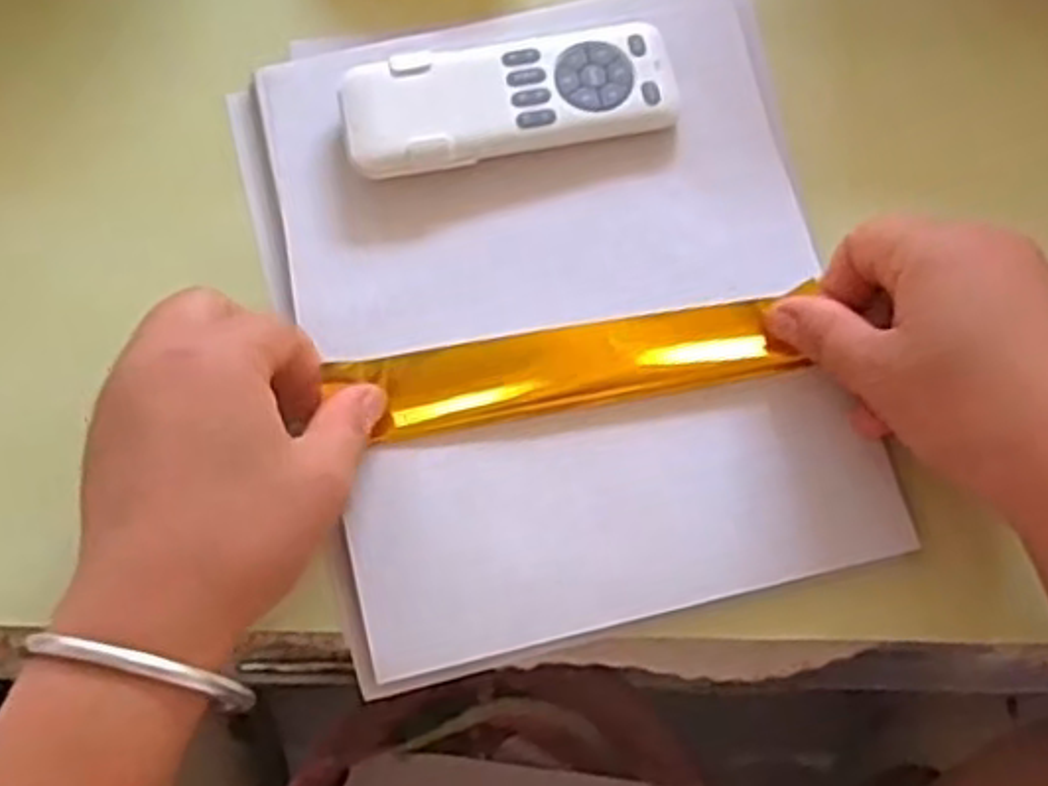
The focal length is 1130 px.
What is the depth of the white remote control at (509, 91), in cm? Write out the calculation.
Edges: (339, 123), (672, 69)
Real size across the view ≈ 12.8 cm
Size in pixels = sqrt((672 - 339)^2 + (123 - 69)^2) = 337 px
Distance from the camera = focal length * real size / size in pixels = 1130 * 12.8 / 337 = 42.9 cm
